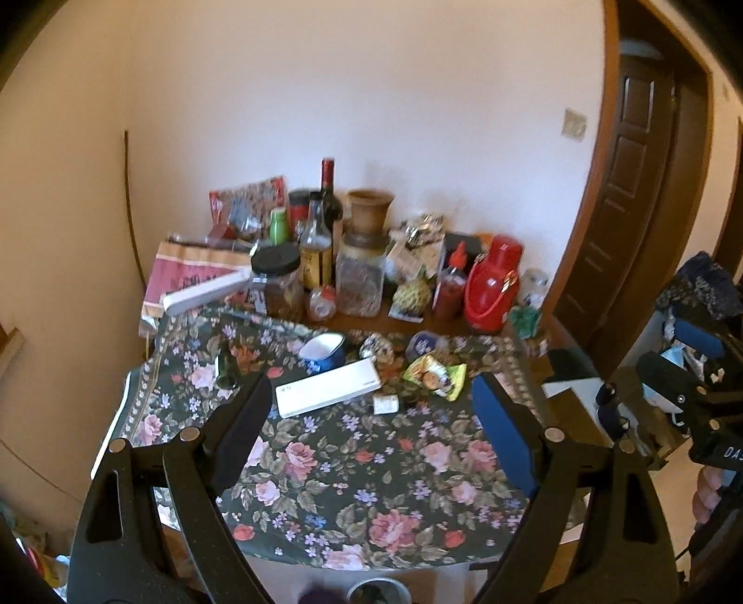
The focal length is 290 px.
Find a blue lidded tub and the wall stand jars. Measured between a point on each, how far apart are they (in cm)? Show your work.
Blue lidded tub: pixel (425, 344), depth ≈ 50.4 cm
Wall stand jars: pixel (360, 278), depth ≈ 54.7 cm
Gap across the image ≈ 16.9 cm
Depth gap = 54.7 - 50.4 = 4.3 cm
Straight-line distance = sqrt(gap across the image^2 + depth gap^2) = sqrt(16.9^2 + 4.3^2) = 17.4 cm
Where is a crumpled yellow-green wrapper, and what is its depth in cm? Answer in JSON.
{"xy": [434, 374], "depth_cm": 45.2}
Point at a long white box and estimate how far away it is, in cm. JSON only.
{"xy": [327, 388], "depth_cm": 40.3}
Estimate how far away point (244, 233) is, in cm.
72.6
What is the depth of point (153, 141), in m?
0.593
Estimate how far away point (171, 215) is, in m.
0.745
